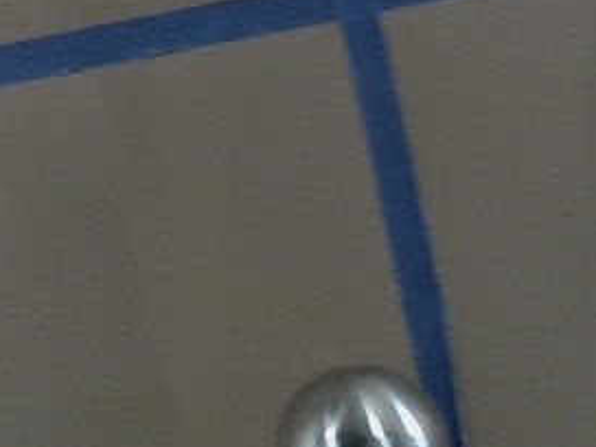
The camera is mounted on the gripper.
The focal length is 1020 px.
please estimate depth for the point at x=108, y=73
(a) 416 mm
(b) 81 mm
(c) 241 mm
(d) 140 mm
c
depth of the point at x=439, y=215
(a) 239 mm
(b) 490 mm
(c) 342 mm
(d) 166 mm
a
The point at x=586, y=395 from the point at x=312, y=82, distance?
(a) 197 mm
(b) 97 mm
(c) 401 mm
b
